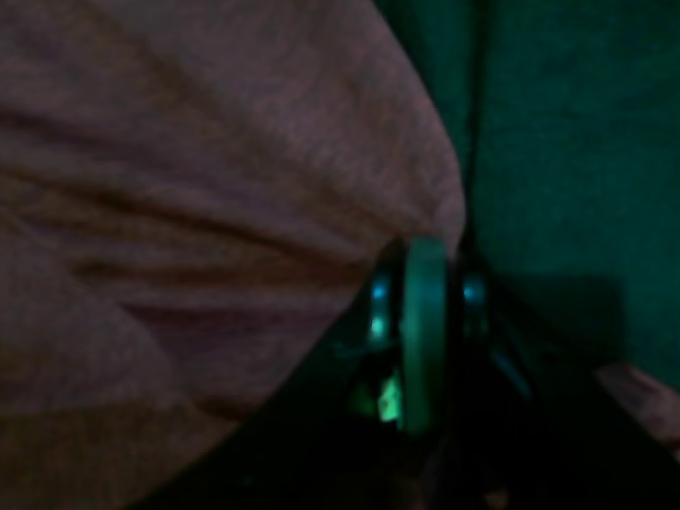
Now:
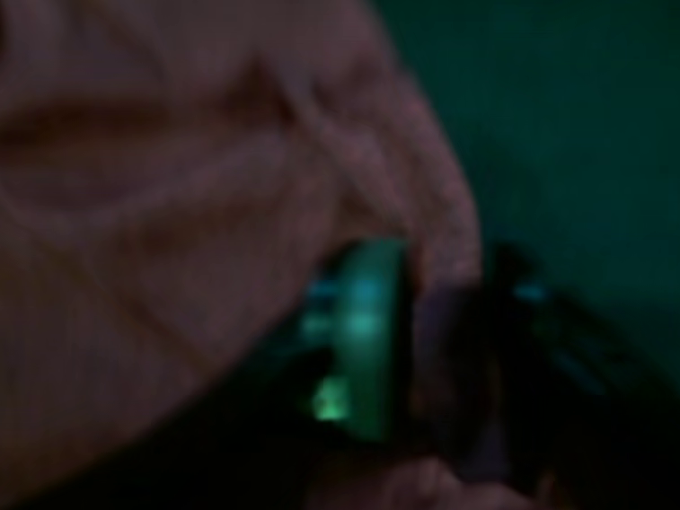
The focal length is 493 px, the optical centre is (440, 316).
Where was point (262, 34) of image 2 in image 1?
out of view
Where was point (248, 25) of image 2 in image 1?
out of view
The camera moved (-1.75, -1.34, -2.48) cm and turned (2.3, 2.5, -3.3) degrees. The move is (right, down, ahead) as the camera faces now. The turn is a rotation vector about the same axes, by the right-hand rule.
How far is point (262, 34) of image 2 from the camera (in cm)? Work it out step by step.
In image 1: out of view, so can't triangulate
Depth ≈ 11.2 cm
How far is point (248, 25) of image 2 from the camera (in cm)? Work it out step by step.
In image 1: out of view, so can't triangulate
Depth ≈ 11.3 cm
